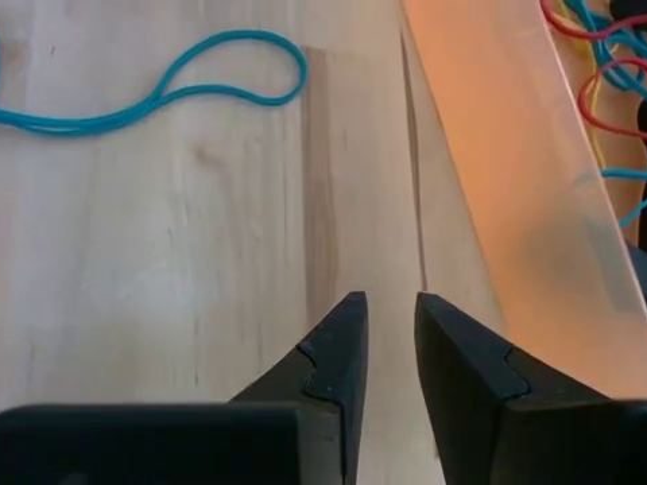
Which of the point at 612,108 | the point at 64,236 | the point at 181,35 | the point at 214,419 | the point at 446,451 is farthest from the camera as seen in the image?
the point at 612,108

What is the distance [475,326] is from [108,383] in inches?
4.26

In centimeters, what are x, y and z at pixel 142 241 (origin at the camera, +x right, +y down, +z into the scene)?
(-5.7, 0.0, 14.4)

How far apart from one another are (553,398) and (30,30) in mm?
180

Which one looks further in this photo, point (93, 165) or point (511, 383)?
point (93, 165)

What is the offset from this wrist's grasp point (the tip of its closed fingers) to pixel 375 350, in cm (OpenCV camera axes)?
(-0.1, 2.0, 4.6)

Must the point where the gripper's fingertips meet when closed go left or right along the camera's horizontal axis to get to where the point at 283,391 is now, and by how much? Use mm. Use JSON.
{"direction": "left", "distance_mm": 25}

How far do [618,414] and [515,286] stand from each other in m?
0.12

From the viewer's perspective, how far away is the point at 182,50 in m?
0.16

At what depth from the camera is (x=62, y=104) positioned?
0.15m

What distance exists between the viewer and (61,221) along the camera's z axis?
0.459 ft

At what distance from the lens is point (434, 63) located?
179 millimetres

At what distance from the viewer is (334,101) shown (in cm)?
16.9

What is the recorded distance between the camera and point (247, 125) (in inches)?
6.28

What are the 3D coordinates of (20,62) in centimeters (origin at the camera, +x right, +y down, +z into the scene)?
(-9.6, -5.7, 14.6)

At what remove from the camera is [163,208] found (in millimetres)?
148

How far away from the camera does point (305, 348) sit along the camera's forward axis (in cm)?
7.5

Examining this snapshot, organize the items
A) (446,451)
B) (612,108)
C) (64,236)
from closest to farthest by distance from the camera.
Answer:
(446,451) < (64,236) < (612,108)

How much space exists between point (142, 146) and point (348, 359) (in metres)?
0.11

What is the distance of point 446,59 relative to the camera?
17.2 centimetres

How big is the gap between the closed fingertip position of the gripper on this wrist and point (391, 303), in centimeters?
5.1

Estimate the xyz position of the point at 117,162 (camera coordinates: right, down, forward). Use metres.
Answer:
(-0.066, -0.026, 0.147)

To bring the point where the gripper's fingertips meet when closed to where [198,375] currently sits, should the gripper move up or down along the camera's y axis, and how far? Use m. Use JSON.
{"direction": "down", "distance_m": 0.023}

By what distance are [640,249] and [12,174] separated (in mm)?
232

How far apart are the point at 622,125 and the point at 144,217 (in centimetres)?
21.2

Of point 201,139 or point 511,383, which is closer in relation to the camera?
point 511,383

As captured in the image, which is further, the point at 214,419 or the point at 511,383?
the point at 511,383
